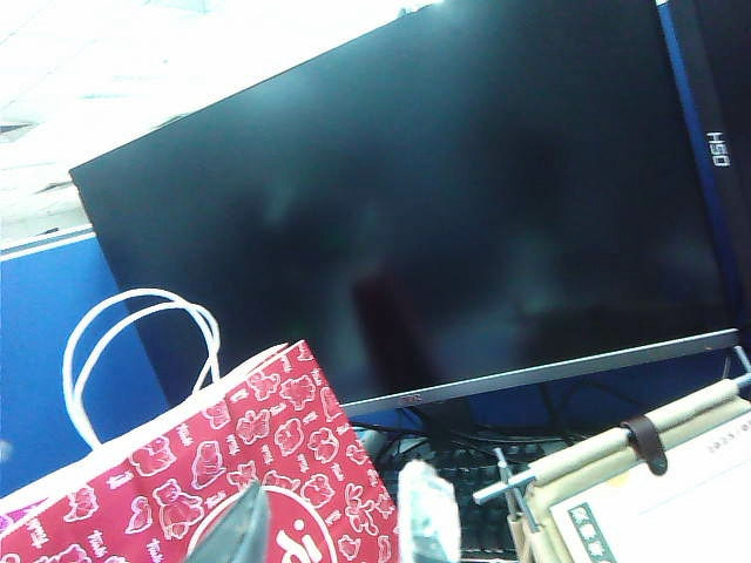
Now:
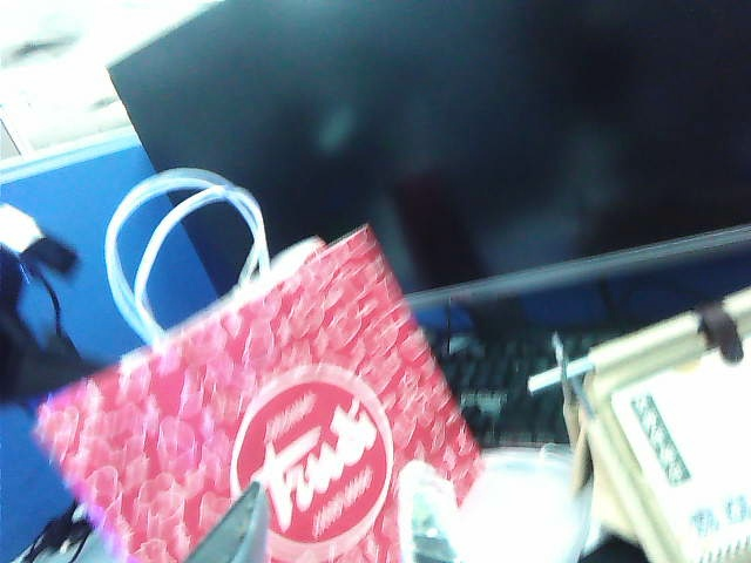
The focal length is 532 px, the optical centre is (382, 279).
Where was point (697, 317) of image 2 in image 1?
[626, 430]
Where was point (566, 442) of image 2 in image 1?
[513, 556]
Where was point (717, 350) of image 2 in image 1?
[645, 461]
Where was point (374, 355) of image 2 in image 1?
[318, 466]
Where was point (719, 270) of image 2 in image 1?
[649, 376]
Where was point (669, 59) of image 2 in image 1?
[590, 192]
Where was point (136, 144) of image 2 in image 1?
[91, 239]
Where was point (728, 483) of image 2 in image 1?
out of view
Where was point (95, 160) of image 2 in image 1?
[47, 252]
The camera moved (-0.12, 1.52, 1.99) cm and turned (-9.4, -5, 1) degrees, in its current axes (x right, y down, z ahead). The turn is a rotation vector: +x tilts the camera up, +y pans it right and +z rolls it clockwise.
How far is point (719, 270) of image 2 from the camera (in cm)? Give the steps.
In image 1: (649, 376)
Lens distortion: small
Corrected for the turn = (649, 376) rotated by (9.4, 5, -1) degrees = (706, 285)
Disparity in y = 285 − 270 = 15 px
Pixels from centre = 285 − 279 = 6 px
Depth = (focal length × move down − pixels from centre × move ahead) ÷ disparity = (532 × 1.52 − 6 × 1.99) ÷ 15 = (808.64 − 11.94) ÷ 15 = 796.7 ÷ 15 = 53.1 cm
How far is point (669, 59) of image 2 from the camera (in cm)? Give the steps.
In image 1: (590, 192)
Lens distortion: small
Corrected for the turn = (590, 192) rotated by (9.4, 5, -1) degrees = (654, 89)
Disparity in y = 89 − 59 = 30 px
Pixels from centre = 89 − 279 = -190 px
Depth = (focal length × move down − pixels from centre × move ahead) ÷ disparity = (532 × 1.52 − (-190) × 1.99) ÷ 30 = (808.64 − (-378.1)) ÷ 30 = 1186.74 ÷ 30 = 39.6 cm
